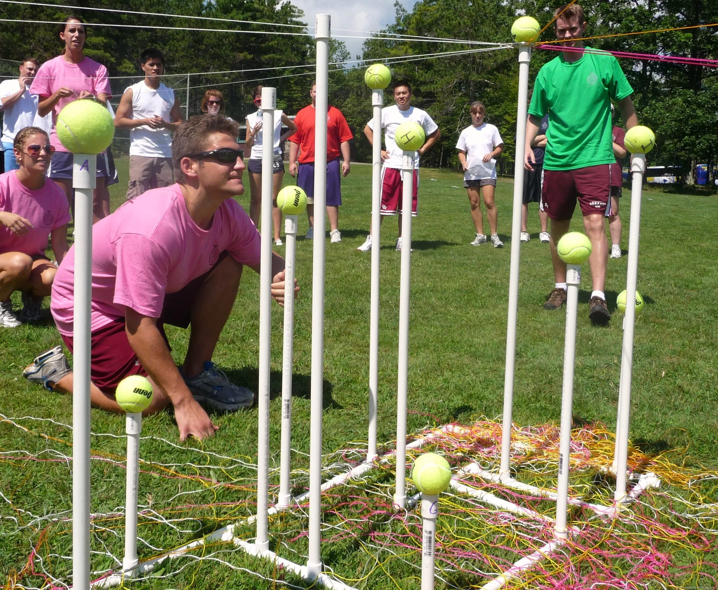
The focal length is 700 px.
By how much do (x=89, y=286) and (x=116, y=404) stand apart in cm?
198

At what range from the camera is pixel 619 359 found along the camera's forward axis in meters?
4.36

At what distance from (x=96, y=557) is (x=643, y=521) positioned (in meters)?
1.87

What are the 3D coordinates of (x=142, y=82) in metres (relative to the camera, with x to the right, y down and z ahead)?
(-2.21, -2.16, 7.14)

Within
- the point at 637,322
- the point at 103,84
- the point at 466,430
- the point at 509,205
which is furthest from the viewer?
the point at 509,205

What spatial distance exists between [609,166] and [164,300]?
11.0 feet

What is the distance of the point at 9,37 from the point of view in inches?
877

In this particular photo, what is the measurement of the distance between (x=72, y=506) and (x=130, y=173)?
5.60 meters

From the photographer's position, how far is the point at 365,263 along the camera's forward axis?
759 centimetres

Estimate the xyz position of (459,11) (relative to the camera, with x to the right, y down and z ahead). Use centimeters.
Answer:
(639, -1801, 4453)

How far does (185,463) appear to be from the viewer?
9.45 feet

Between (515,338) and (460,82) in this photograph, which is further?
(460,82)

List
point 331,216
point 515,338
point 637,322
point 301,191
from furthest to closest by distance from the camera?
point 331,216, point 637,322, point 515,338, point 301,191

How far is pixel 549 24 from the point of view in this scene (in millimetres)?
3738

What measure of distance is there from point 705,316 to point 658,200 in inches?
668

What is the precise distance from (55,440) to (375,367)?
1451 millimetres

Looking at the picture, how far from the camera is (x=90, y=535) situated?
2311 millimetres

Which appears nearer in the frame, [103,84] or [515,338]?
[515,338]

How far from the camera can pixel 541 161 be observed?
937 cm

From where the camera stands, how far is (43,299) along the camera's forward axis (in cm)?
547

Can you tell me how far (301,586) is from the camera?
2072 millimetres

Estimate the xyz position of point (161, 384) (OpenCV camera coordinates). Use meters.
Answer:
(-0.87, 0.39, 3.07)

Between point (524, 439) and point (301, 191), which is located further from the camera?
point (524, 439)
